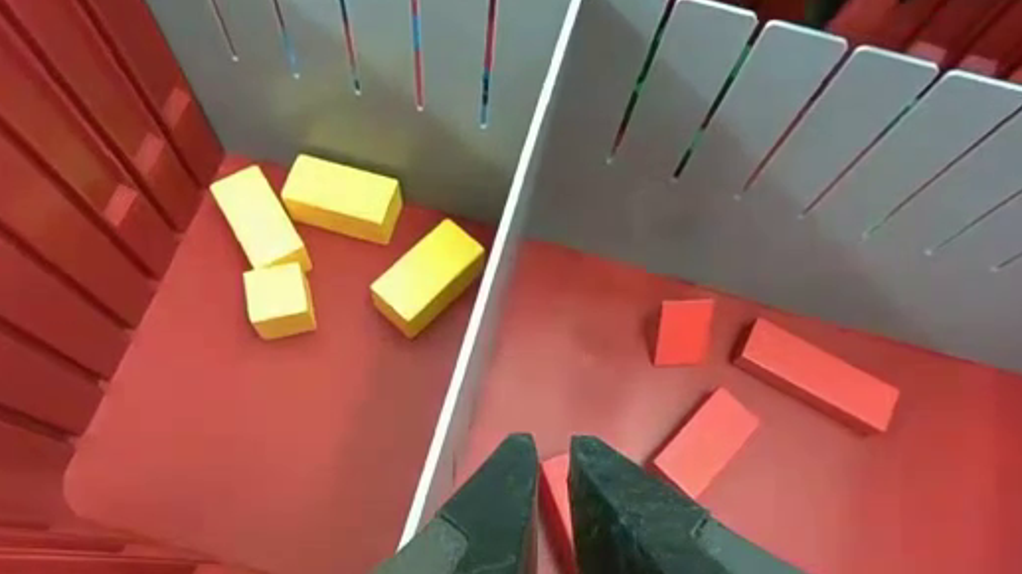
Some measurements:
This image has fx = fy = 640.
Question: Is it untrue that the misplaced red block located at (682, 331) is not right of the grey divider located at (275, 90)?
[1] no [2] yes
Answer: 2

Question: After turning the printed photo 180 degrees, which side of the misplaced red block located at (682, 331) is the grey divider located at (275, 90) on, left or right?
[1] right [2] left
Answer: 1

